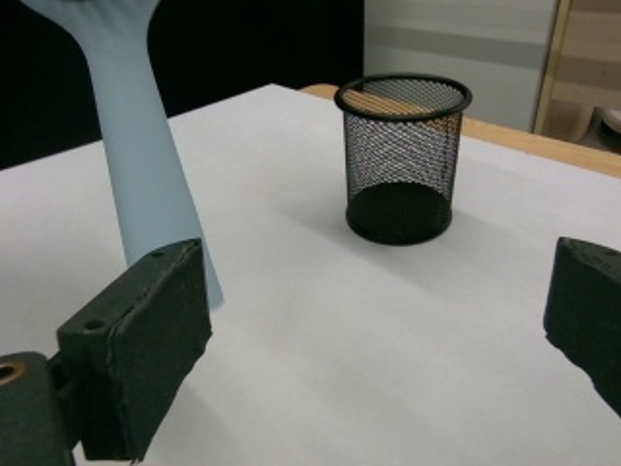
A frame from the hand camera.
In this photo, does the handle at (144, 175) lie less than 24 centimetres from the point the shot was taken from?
Yes.
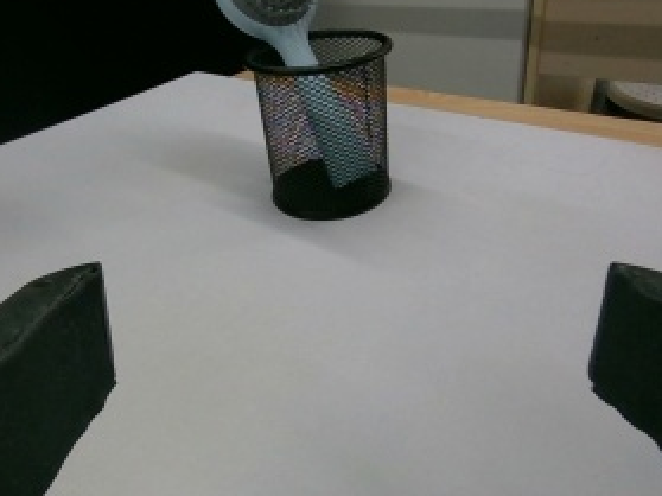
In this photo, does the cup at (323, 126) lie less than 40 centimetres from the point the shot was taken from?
Yes.
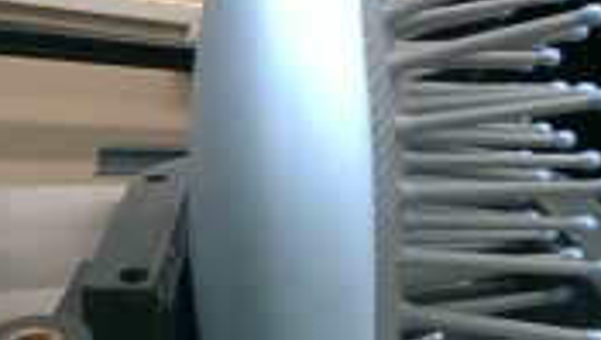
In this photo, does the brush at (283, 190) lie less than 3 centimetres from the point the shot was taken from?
No.
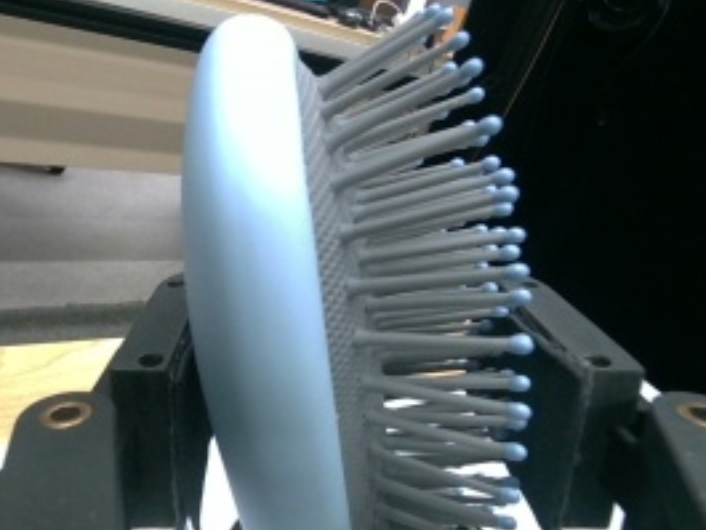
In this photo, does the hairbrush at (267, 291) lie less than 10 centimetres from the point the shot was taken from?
Yes.
